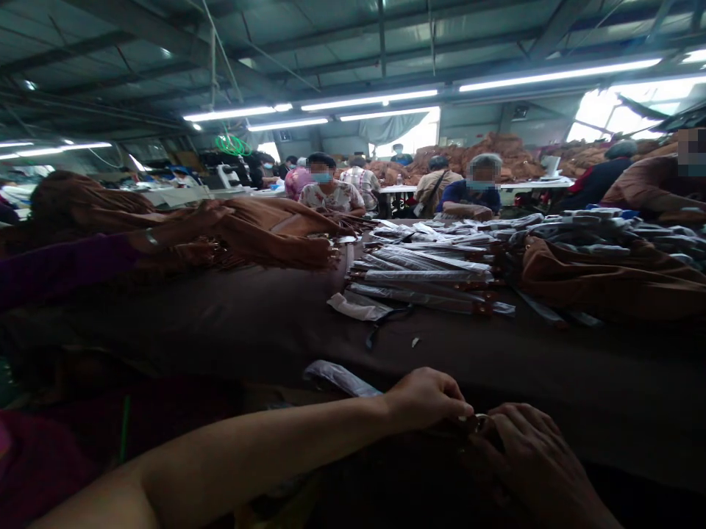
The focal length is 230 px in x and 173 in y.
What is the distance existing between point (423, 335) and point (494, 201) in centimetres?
151.2

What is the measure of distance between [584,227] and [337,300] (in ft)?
2.547

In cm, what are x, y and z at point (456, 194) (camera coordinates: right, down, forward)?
(68.4, -61.0, 144.0)

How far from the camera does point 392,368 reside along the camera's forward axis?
0.376m

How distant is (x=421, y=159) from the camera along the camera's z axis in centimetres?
316.5

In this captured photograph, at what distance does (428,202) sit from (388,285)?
199.8 centimetres

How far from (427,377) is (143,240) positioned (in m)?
0.631

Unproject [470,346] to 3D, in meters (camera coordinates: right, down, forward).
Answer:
(0.212, 0.195, 0.392)

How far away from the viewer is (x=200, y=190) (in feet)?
21.003

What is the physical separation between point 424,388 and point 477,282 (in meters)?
0.363

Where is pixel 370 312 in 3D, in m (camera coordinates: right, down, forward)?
(0.041, 0.141, 0.515)

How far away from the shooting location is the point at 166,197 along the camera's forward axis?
5845mm

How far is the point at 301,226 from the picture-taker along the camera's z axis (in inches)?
26.28

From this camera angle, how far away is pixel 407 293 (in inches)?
21.18

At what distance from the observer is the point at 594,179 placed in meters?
1.764

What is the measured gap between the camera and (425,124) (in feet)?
24.898

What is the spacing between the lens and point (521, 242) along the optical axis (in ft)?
2.054
